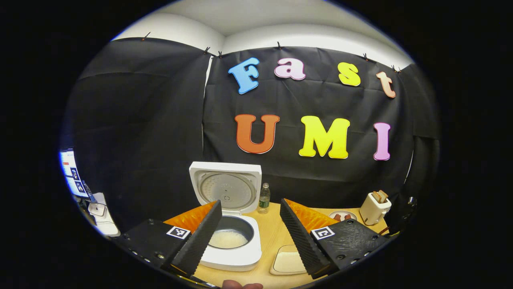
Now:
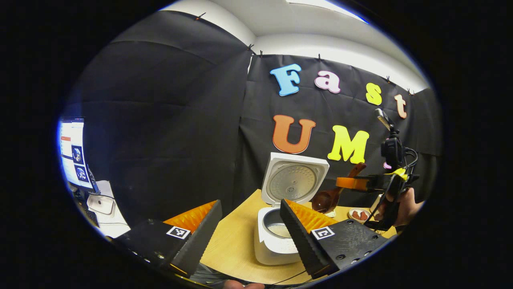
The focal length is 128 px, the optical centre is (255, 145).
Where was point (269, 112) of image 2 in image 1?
[231, 113]
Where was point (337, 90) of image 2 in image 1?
[302, 76]
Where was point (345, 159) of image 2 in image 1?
[322, 154]
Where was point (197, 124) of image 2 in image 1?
[160, 137]
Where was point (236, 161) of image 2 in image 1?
hidden
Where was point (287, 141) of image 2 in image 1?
[251, 140]
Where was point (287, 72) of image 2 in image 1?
[245, 68]
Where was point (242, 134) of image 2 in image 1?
[207, 139]
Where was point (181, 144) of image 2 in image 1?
[149, 157]
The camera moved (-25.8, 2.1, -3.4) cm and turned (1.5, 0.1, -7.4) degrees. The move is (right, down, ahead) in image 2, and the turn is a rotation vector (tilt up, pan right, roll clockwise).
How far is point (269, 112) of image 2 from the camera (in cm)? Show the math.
Same point in image 1: (231, 113)
Lens distortion: too large to triangulate
Estimated depth ≈ 95.3 cm
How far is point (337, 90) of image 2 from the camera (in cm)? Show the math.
Same point in image 1: (302, 76)
Lens distortion: too large to triangulate
Estimated depth ≈ 76.9 cm
